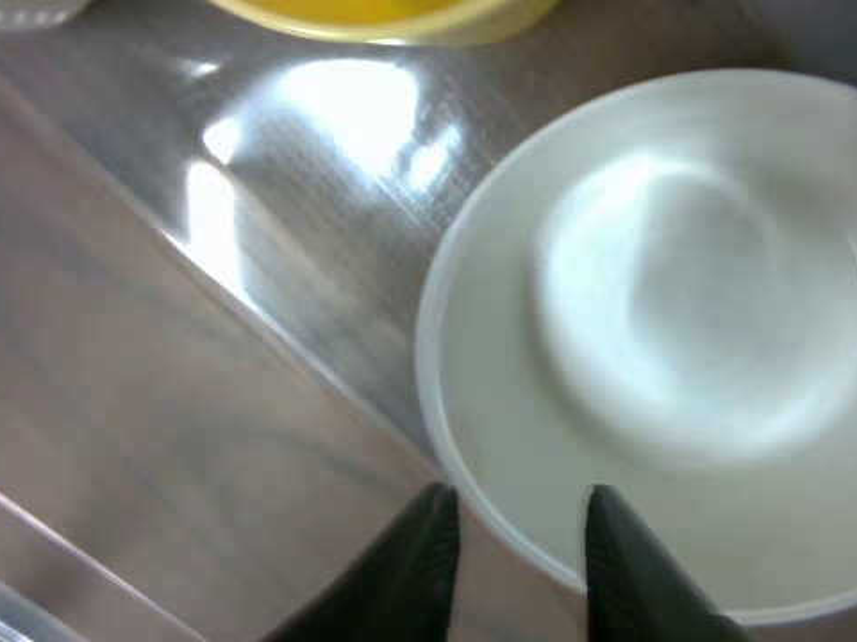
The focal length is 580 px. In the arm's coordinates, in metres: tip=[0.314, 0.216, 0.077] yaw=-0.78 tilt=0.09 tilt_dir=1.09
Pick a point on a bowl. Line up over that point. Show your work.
Bowl: at (736, 330)
Where the gripper would land: (522, 364)
Gap right in the picture ≈ 0.057 m
Gap up in the picture ≈ 0.009 m
Picture right, in the arm's axes = (cos(yaw), sin(yaw)) = (cos(-0.78), sin(-0.78)) = (0.711, -0.703)
Picture up, in the arm's axes = (-sin(yaw), cos(yaw)) = (0.703, 0.711)
Move = gap right × picture right + gap up × picture up = 0.057 × (0.711, -0.703) + 0.009 × (0.703, 0.711) = (0.047, -0.034) m
Goal = tip + move = (0.314, 0.216) + (0.047, -0.034) = (0.361, 0.182) m
Distance to move = √(0.047² + (-0.034)²) = 0.058 m
Lined up already (within 0.02 m)? 0.058 ≥ 0.02, so no
